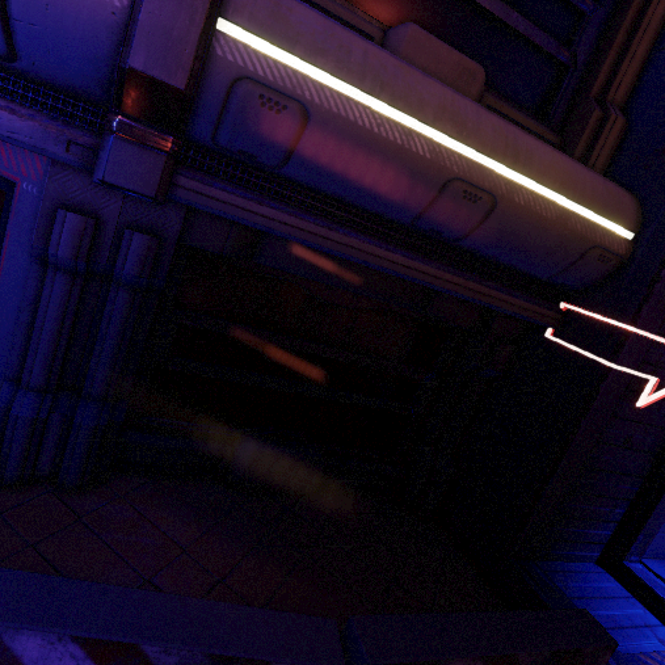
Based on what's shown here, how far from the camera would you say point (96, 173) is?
2702 millimetres

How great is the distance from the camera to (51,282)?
3.47 m

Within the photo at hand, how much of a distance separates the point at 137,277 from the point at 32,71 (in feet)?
5.34

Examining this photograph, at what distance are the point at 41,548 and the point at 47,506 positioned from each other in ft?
1.51

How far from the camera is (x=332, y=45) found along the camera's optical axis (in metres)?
2.90

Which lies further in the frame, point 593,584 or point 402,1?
point 593,584

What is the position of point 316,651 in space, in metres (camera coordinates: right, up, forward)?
(-0.11, -1.89, 2.66)

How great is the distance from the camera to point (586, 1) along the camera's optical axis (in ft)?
15.3

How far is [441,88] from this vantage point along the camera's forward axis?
3408 mm

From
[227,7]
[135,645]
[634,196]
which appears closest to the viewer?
[135,645]

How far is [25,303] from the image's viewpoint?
354 centimetres

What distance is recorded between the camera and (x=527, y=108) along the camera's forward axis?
16.3 feet

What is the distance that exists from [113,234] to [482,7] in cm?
439

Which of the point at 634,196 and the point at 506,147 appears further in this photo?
the point at 634,196

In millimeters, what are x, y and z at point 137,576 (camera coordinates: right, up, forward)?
(-1649, -2018, 3561)

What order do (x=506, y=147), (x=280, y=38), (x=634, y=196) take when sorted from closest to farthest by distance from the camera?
(x=280, y=38) < (x=506, y=147) < (x=634, y=196)

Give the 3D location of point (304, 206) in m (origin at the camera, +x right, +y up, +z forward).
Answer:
(-0.26, 1.14, 3.66)

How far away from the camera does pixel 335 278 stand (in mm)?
4736

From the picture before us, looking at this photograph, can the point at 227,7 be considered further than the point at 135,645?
Yes

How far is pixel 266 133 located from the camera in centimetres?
299

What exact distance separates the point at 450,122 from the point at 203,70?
1984mm

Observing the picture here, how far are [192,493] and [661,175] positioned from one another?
19.8 feet

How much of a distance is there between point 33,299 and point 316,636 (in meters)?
3.45
